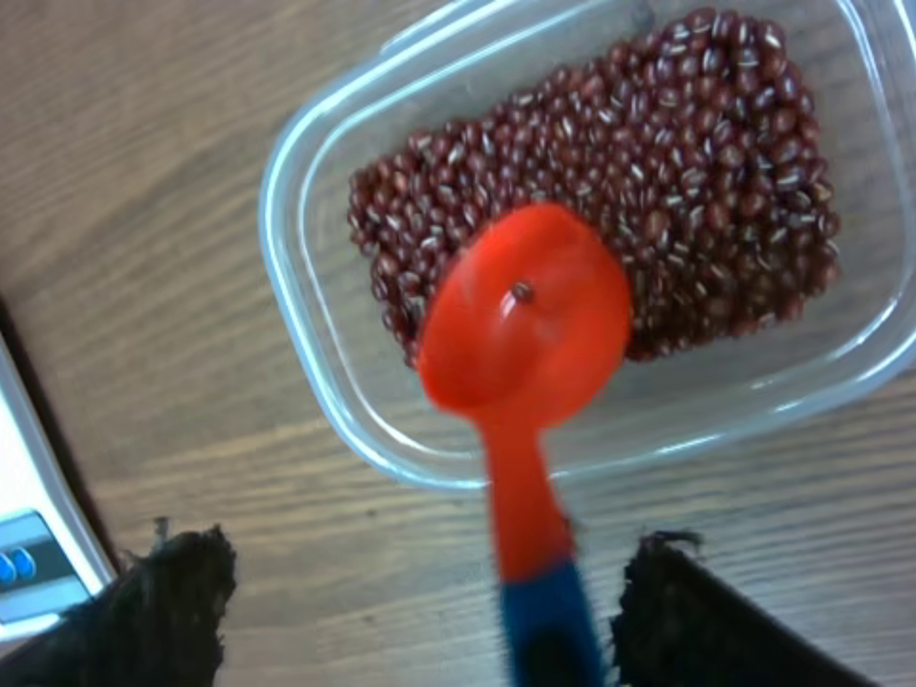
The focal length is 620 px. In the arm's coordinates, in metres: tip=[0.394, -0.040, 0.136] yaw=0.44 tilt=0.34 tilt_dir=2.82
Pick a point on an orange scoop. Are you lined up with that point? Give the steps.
Orange scoop: at (525, 334)
Going straight down, the gripper lands at: (531, 360)
Gap right in the picture ≈ 0.006 m
Gap up in the picture ≈ 0.024 m
Picture right, in the arm's axes = (cos(yaw), sin(yaw)) = (cos(0.44), sin(0.44)) = (0.905, 0.426)
Picture up, in the arm's axes = (-sin(yaw), cos(yaw)) = (-0.426, 0.905)
Move = gap right · picture right + gap up · picture up = 0.006 · (0.905, 0.426) + 0.024 · (-0.426, 0.905) = (-0.005, 0.024) m
Target = tip + move = (0.394, -0.040) + (-0.005, 0.024) = (0.389, -0.016) m
Length of the move = √((-0.005)² + 0.024²) = 0.025 m
Lined up (within 0.02 m)? 0.025 ≥ 0.02, so no
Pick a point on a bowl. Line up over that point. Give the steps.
Bowl: at (903, 142)
Going straight down, the gripper lands at: (531, 360)
Gap right in the picture ≈ 0.084 m
Gap up in the picture ≈ 0.069 m
Picture right, in the arm's axes = (cos(yaw), sin(yaw)) = (cos(0.44), sin(0.44)) = (0.905, 0.426)
Picture up, in the arm's axes = (-sin(yaw), cos(yaw)) = (-0.426, 0.905)
Move = gap right · picture right + gap up · picture up = 0.084 · (0.905, 0.426) + 0.069 · (-0.426, 0.905) = (0.047, 0.098) m
Target = tip + move = (0.394, -0.040) + (0.047, 0.098) = (0.441, 0.058) m
Length of the move = √(0.047² + 0.098²) = 0.109 m
Lined up to begin with (within 0.02 m)? 0.109 ≥ 0.02, so no
